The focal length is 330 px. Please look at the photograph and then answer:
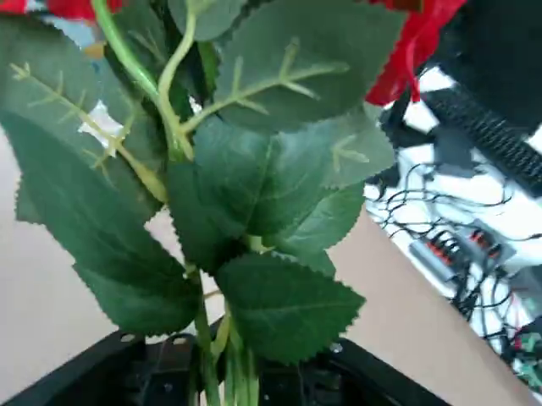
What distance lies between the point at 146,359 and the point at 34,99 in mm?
75

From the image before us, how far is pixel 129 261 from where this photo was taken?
0.07m

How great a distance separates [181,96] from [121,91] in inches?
0.62

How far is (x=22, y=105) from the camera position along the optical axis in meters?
0.07

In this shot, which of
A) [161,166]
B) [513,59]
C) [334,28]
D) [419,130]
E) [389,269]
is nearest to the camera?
[334,28]

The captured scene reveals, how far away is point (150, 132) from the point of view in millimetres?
82

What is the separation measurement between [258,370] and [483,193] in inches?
29.70

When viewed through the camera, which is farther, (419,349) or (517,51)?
(517,51)

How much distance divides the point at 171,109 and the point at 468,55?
810 mm

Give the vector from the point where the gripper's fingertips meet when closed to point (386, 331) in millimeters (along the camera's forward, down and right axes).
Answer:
(358, 144, 188)

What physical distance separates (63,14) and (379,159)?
138mm

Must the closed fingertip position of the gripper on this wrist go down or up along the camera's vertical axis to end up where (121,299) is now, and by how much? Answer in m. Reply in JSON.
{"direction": "up", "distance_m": 0.029}

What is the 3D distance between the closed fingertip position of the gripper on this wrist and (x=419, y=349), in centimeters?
44.9

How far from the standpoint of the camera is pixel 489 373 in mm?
484

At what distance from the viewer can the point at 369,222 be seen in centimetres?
63.7

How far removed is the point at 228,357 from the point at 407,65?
0.12 meters

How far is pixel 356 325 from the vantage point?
0.52 metres

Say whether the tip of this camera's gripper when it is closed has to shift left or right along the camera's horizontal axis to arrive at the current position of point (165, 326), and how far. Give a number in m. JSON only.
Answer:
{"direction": "left", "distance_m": 0.019}

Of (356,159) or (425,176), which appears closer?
(356,159)

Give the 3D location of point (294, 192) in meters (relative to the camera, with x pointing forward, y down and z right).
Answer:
(0.076, -0.003, 0.005)

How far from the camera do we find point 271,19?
62 mm

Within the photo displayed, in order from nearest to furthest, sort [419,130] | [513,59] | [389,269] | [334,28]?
[334,28], [389,269], [513,59], [419,130]

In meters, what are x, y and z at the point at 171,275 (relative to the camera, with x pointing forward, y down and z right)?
(0.082, 0.017, -0.025)

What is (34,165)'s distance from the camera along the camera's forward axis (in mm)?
63

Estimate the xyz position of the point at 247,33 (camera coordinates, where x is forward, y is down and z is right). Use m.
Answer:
(0.063, -0.034, -0.005)

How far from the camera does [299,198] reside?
3.01 inches

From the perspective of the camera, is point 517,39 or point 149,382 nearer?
point 149,382
